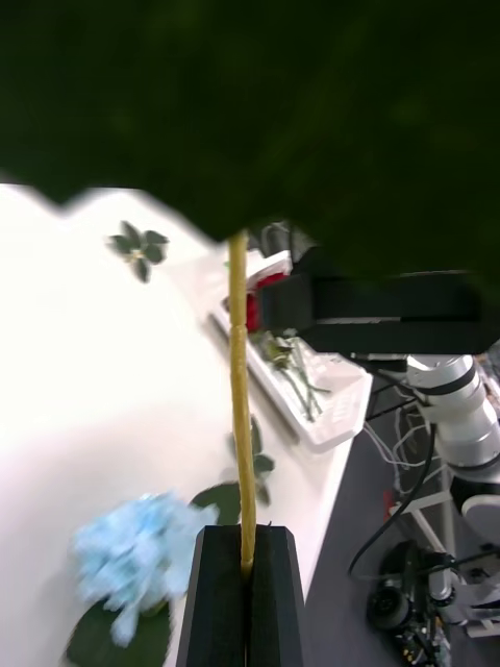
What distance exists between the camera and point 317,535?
2.290 ft

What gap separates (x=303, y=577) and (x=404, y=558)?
2.058 meters

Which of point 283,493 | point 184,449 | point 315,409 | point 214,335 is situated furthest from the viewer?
point 315,409

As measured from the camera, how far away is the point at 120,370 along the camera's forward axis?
0.544 metres

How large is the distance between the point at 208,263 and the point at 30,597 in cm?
66.5

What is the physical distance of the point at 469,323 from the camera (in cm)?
21.4

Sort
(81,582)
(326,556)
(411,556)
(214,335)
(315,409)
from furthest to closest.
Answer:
(411,556), (326,556), (315,409), (214,335), (81,582)

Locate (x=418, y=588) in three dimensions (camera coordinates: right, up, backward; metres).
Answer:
(0.884, -1.322, -2.097)

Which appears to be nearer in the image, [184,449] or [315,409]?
[184,449]

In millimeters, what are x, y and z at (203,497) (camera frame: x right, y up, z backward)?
(-45, -168, -418)

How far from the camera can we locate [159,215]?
821 mm

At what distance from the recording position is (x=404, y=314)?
22.5 cm

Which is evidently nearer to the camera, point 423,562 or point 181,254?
point 181,254

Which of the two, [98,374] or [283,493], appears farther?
[283,493]

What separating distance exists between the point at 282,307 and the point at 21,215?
476 mm

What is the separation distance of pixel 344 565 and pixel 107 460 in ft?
6.504

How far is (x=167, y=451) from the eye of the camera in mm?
536

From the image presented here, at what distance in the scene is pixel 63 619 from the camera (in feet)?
1.155

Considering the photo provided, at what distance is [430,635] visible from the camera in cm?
197.2

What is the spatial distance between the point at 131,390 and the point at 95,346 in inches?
2.92

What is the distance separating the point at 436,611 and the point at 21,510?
8.017ft

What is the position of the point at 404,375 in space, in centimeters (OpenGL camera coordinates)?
(15.9, -4.3, -41.4)

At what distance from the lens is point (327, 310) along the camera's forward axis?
9.60 inches
